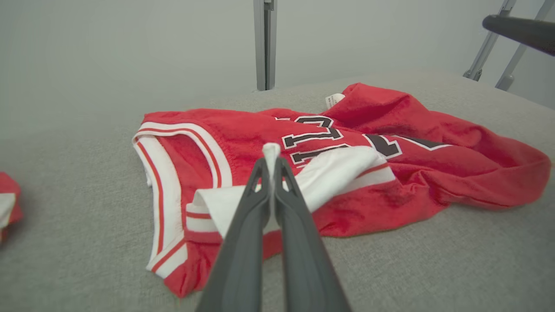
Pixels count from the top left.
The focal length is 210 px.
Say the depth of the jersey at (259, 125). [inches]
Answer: 8.5 inches.
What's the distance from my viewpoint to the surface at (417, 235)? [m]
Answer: 0.170 meters.
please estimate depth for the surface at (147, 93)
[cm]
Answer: 59.1 centimeters.
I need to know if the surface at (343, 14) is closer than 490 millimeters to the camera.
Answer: No.
